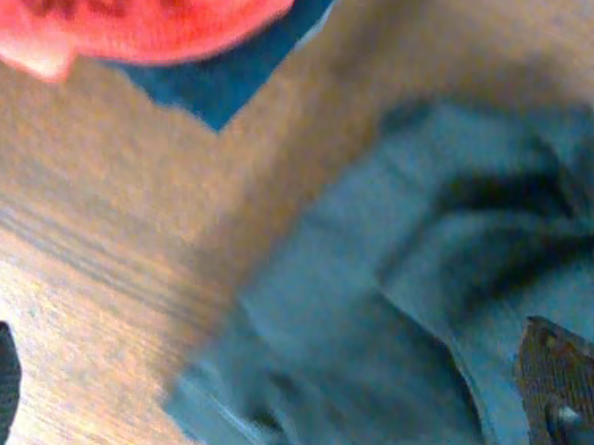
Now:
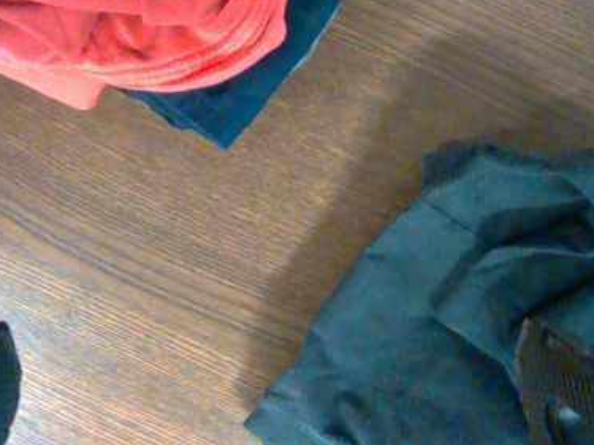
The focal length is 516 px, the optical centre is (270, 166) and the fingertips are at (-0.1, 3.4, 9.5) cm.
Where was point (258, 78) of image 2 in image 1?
[259, 47]
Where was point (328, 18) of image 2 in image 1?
out of view
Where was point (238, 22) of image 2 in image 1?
out of view
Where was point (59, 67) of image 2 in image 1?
[16, 24]
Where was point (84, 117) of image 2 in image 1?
[56, 89]
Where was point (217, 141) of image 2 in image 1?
[208, 121]
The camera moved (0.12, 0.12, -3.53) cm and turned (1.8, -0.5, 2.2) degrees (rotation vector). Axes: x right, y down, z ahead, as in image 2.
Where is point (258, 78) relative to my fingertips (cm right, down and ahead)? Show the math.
In image 1: (259, 47)
Lens distortion: small
Without the rotation = (259, 47) rotated by (-1.8, 0.5, -2.2) degrees = (259, 64)
Disparity in y = 64 - 78 = -14 px
Pixels from centre = 64 - 166 = -102 px
Depth = (focal length * move down - pixels from centre * move ahead) / disparity = (516 * 0.12 - (-102) * (-3.53)) / (-14) = (61.92 - 360.06) / (-14) = -298.14 / (-14) = 21.3 cm
Right of the camera = (x - centre x) * depth / focal length = (258 - 270) * 21.3 / 516 = -0.5 cm
Down from the camera = (y - centre y) * depth / focal length = (78 - 166) * 21.3 / 516 = -3.6 cm
Offset = (right, down, depth) - fingertips = (-0.5, -3.6, 21.3) - (-0.1, 3.4, 9.5) = (-0.4, -7.0, 11.8) cm
Between the fingers? no
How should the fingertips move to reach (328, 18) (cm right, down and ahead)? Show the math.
In image 1: out of view, so can't triangulate
Depth ~ 21.1 cm
Right of the camera = (x - centre x) * depth / focal length = (328 - 270) * 21.1 / 516 = 2.4 cm
Down from the camera = (y - centre y) * depth / focal length = (18 - 166) * 21.1 / 516 = -6.1 cm
Offset = (right, down, depth) - fingertips = (2.4, -6.1, 21.1) - (-0.1, 3.4, 9.5) = (2.5, -9.5, 11.6) cm
Between the fingers? no
